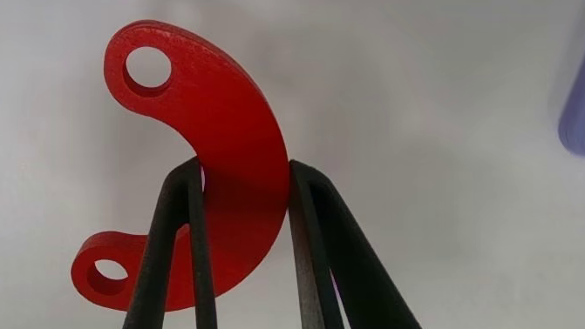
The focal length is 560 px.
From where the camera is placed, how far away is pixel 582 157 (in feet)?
0.58

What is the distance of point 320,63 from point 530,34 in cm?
5.9

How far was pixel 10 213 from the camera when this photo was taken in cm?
15.5

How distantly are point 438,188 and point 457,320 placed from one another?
4.2cm

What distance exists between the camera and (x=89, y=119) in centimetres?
15.5

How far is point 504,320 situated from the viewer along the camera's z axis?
0.18 m

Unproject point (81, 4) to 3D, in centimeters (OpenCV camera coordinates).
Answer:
(-5.8, -4.4, 15.2)

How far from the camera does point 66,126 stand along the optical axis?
155 mm

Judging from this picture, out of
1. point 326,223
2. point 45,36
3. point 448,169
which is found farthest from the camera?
point 448,169

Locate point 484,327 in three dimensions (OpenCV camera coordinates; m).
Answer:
(0.058, 0.050, 0.179)

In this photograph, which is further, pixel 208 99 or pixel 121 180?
pixel 121 180

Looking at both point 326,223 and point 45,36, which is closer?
point 326,223

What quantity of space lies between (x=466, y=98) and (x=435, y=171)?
22 millimetres

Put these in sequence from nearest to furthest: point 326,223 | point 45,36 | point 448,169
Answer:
point 326,223, point 45,36, point 448,169

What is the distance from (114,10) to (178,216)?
7.3cm

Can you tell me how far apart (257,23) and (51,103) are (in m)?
0.06

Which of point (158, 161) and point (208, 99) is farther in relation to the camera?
point (158, 161)

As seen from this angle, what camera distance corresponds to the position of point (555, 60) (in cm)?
17.2

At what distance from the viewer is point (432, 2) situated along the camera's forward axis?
0.17m

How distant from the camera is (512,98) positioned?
171 mm

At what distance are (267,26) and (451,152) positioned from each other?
0.06 meters

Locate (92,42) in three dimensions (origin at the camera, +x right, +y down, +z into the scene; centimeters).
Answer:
(-5.6, -3.4, 15.3)

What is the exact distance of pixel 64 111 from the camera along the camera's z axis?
154 mm
